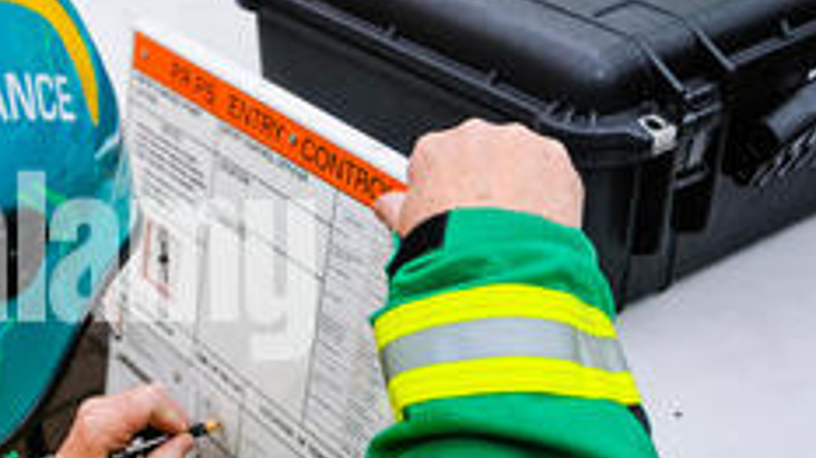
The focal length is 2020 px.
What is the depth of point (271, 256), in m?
1.107
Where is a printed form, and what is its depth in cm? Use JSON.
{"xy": [250, 302], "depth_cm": 113.5}
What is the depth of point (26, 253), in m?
0.905
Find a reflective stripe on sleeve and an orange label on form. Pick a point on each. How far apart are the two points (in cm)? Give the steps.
Reflective stripe on sleeve: at (502, 347), depth ≈ 87.5 cm
Orange label on form: at (264, 124), depth ≈ 108.3 cm
Offset across the image ≈ 14.7 cm
Depth offset = 108.3 − 87.5 = 20.8 cm
Distance = √(offset across the image² + depth offset²) = √(14.7² + 20.8²) = 25.5 cm
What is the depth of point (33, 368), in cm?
93.8
